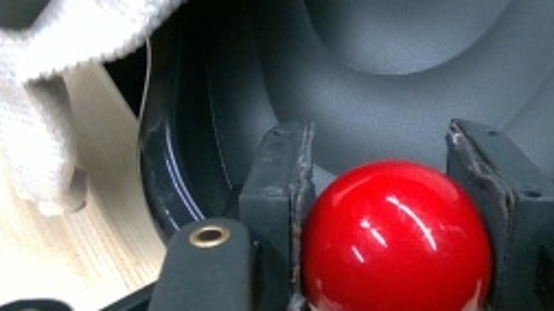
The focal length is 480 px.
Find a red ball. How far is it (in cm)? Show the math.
Position in the image: (395, 246)
Edge pixels: (308, 217), (481, 303)
Size in pixels = √((481 − 308)² + (303 − 217)²) = 193 px
Actual size ≈ 3.1 cm
Distance from the camera = focal length × actual size / size in pixels = 480 × 3.1 / 193 = 7.7 cm
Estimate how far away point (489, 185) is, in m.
0.08
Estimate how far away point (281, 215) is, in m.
0.07
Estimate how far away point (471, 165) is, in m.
0.09
